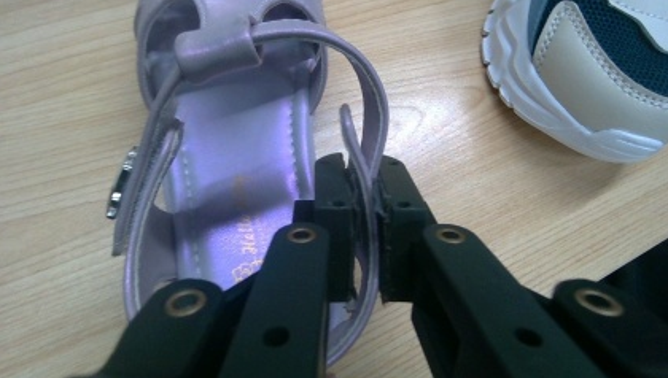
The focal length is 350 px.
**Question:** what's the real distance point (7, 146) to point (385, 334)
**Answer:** 153 millimetres.

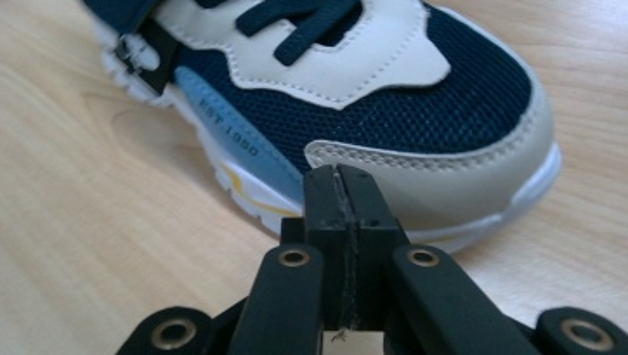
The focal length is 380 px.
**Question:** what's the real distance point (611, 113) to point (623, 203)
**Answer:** 39 millimetres.

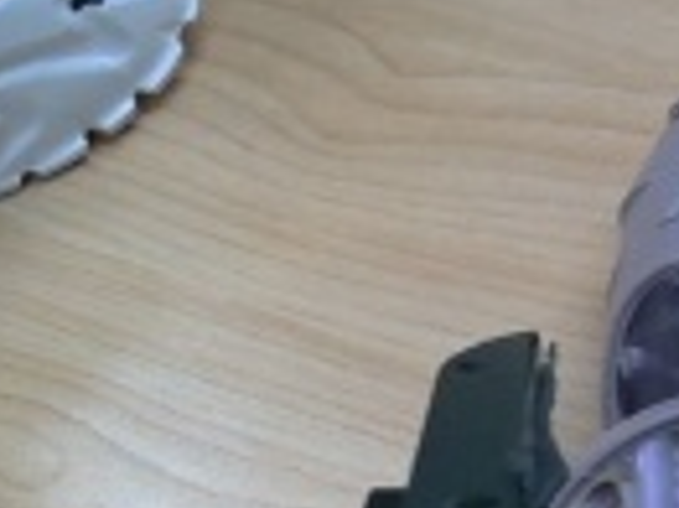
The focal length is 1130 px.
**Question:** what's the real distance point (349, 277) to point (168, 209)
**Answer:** 49 millimetres.

